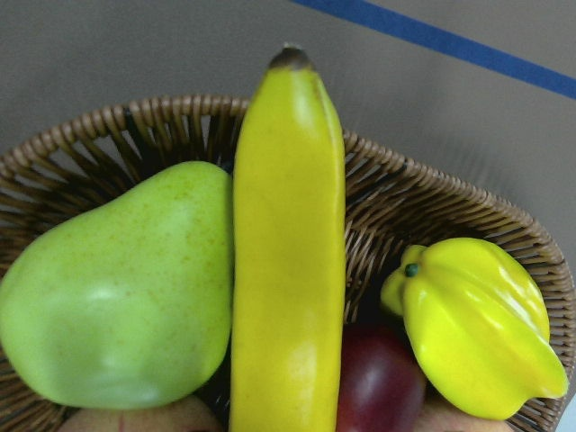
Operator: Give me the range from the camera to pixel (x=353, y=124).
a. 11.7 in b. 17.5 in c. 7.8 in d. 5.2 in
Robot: c
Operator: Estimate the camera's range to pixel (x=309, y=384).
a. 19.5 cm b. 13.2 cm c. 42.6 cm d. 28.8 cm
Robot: b
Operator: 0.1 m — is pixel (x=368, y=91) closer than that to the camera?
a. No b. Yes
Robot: a
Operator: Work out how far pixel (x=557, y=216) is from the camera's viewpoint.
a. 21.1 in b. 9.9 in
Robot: b
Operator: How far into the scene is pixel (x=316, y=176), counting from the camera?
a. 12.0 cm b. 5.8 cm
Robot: a
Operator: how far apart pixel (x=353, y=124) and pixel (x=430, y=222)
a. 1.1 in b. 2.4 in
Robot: b
